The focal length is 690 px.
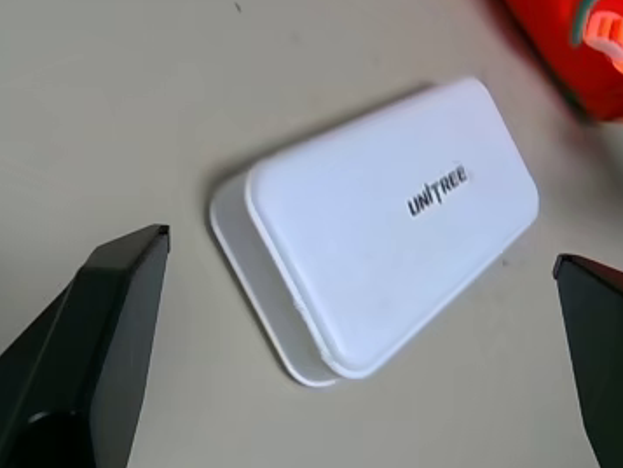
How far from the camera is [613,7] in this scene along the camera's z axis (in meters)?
0.410

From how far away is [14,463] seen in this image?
72 millimetres

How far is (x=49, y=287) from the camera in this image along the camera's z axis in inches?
7.77

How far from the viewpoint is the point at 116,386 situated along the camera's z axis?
91mm

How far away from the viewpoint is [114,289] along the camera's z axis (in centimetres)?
9.6

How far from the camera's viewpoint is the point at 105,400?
86 mm

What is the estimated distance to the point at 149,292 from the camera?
0.364 feet

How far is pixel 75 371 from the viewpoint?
0.269 feet

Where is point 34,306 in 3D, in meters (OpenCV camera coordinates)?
(-0.078, 0.020, 0.193)

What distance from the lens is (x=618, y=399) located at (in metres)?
0.103
